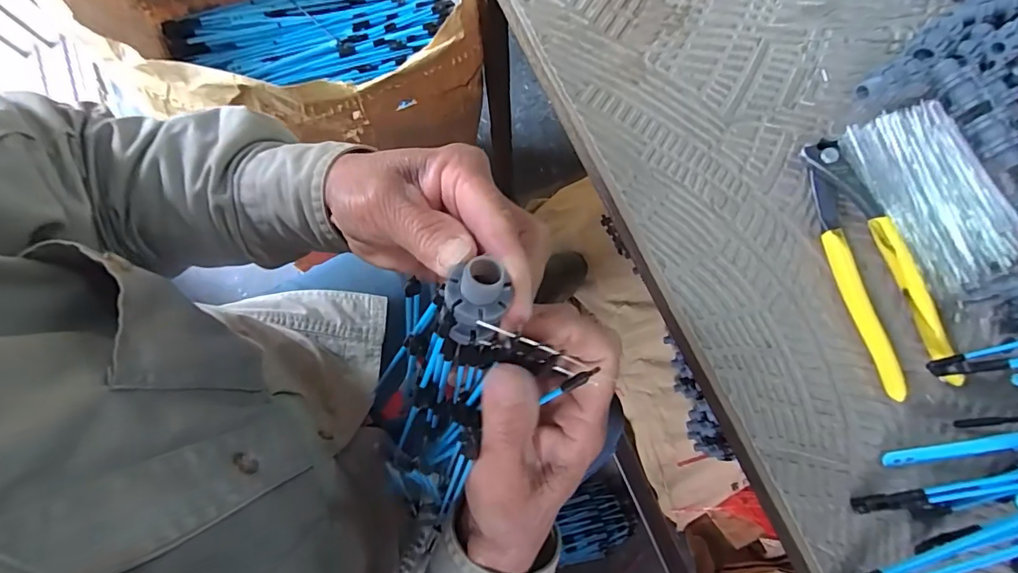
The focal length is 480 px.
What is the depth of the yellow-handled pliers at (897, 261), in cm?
30.2
